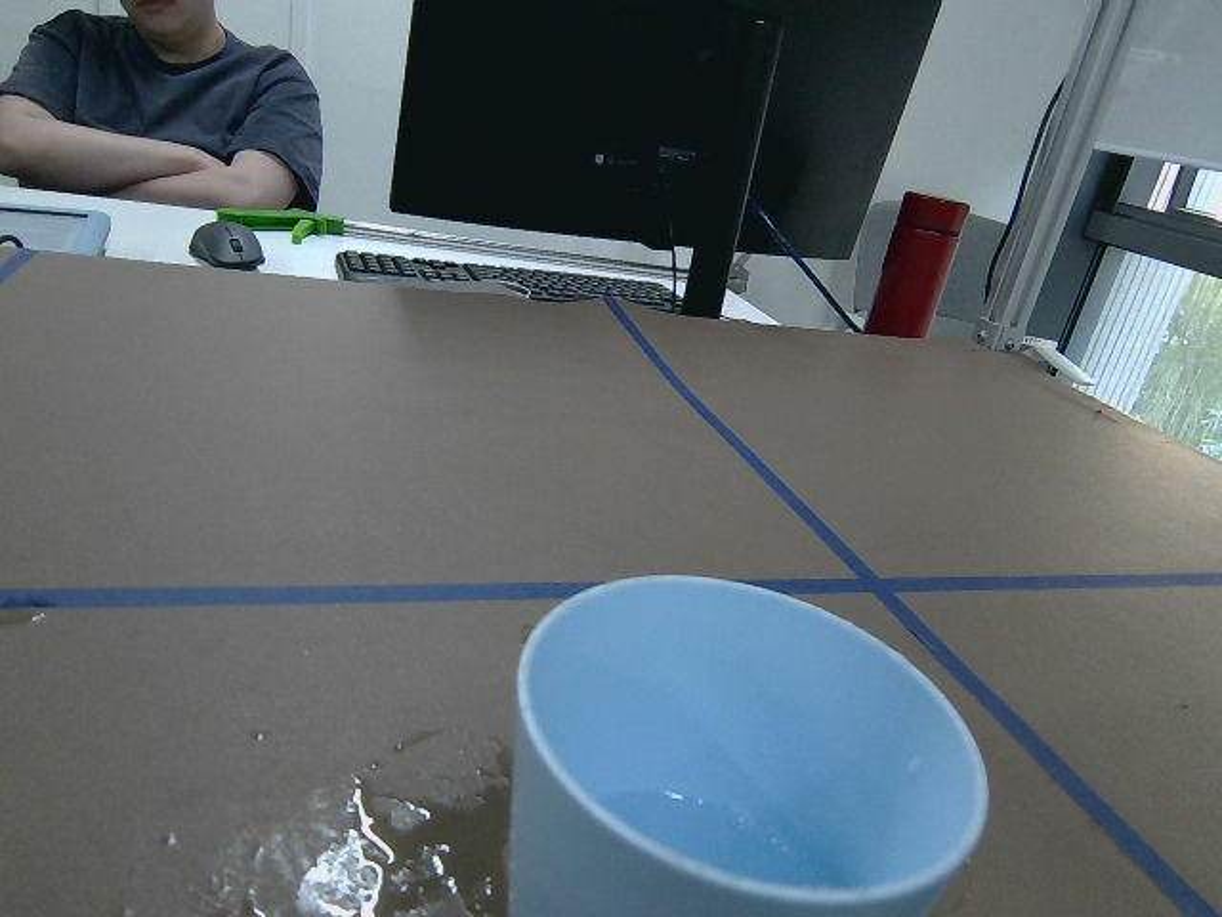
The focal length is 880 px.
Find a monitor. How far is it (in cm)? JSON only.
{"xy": [650, 113], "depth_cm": 79.5}
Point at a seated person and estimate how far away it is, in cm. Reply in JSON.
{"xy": [161, 106], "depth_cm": 137.6}
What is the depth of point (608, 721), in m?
0.180
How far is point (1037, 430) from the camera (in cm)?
62.1
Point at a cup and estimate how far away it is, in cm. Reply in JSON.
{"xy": [747, 765], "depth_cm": 18.5}
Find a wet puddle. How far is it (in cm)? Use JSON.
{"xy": [344, 860], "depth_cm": 20.4}
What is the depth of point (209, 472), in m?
0.358
